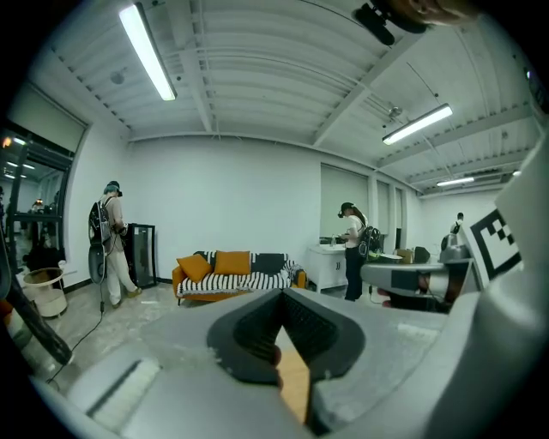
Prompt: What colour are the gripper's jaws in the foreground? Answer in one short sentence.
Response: The gripper's jaws are black.

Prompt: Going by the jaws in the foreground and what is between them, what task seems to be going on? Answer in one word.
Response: Gripping

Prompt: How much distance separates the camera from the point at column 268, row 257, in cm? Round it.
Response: Its depth is about 205 centimetres.

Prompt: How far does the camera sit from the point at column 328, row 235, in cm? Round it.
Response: It's 247 centimetres away.

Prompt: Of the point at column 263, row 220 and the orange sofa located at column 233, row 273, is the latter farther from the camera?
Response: no

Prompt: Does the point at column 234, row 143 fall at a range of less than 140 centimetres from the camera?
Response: no

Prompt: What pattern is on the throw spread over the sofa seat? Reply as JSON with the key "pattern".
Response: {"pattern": "stripes"}

